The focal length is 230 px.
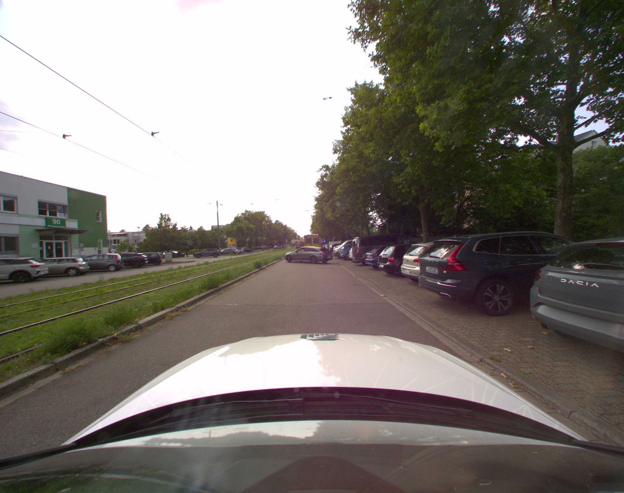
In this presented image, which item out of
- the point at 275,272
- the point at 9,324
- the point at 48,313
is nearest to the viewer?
the point at 9,324

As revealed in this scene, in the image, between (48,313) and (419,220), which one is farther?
(419,220)

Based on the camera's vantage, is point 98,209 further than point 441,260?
Yes

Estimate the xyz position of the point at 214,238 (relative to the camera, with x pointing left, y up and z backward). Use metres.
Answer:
(27.05, 1.65, -61.88)

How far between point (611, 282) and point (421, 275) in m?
3.49

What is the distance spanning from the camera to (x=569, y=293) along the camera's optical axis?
9.43 feet

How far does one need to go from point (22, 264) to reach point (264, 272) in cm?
1514

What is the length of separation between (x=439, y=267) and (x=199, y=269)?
15.2 meters

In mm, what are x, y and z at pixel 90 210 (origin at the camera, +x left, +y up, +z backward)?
(29899, 4490, -30900)

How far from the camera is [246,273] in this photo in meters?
12.2

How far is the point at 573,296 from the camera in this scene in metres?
2.83

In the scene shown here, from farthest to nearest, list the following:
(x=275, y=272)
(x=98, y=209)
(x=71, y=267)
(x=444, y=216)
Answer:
(x=98, y=209), (x=71, y=267), (x=444, y=216), (x=275, y=272)

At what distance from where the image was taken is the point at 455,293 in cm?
485

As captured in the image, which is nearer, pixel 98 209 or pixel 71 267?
pixel 71 267

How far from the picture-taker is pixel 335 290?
26.3 feet

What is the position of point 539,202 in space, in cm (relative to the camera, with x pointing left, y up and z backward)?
(-1531, 287, -1604)

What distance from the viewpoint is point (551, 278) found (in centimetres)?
313

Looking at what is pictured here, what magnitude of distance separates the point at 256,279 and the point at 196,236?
4569 cm

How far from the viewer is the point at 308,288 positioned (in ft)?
27.1

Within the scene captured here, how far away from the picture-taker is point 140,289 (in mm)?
8830

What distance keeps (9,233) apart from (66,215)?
5.97 m

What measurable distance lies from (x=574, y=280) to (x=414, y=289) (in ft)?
15.7

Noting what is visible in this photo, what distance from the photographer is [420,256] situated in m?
6.00
